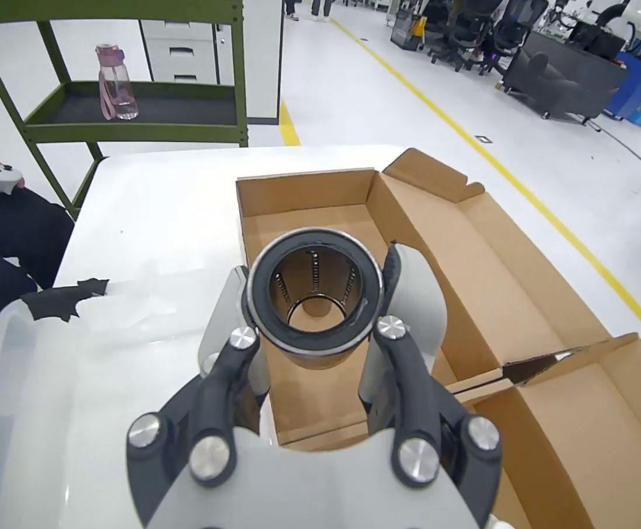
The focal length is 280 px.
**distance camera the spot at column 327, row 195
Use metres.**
0.436 m

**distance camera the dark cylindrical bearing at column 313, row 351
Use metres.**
0.097 m

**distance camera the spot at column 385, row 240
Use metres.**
0.416 m

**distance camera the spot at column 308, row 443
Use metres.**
0.199 m

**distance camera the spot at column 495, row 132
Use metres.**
2.047 m

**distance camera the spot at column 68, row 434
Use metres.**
0.238 m

